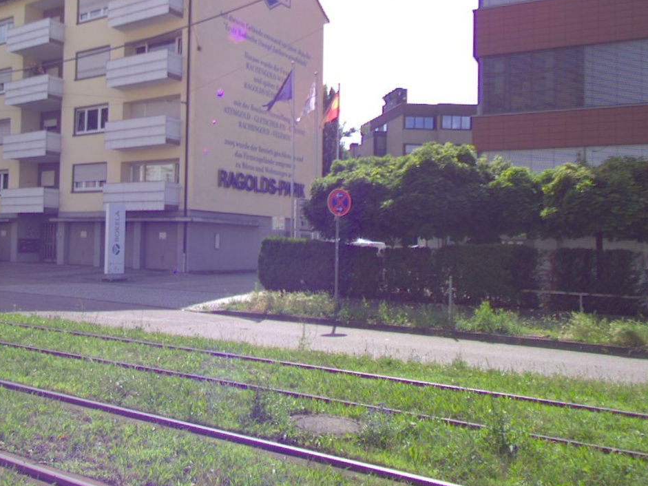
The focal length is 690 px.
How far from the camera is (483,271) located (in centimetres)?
1784

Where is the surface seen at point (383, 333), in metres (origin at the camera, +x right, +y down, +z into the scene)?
(1.08, 1.71, 14.07)

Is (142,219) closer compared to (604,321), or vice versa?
(604,321)

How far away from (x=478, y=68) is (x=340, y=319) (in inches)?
834

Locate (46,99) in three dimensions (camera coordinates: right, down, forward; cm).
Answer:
(-1379, -697, 3224)

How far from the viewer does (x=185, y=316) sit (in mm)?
15761

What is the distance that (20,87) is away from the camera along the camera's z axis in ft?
109

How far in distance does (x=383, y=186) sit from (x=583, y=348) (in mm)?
6844

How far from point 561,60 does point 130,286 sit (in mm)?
20759

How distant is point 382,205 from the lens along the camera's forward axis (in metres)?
17.9

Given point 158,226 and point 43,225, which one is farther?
point 43,225

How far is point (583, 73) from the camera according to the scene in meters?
31.7

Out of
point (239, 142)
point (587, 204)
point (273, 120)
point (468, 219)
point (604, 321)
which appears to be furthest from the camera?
point (273, 120)

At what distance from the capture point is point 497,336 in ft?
45.2

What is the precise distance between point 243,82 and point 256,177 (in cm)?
451

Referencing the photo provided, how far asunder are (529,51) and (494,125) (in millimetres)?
3423

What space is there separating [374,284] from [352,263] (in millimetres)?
806

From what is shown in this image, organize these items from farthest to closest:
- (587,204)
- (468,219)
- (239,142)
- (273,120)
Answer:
(273,120)
(239,142)
(468,219)
(587,204)

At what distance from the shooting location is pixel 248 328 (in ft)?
45.6

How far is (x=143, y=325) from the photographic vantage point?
13161 millimetres

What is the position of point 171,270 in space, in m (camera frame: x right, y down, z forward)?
(-6.78, 1.23, 30.13)

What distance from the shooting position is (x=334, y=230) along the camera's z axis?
738 inches

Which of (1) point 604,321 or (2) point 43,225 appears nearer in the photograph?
(1) point 604,321
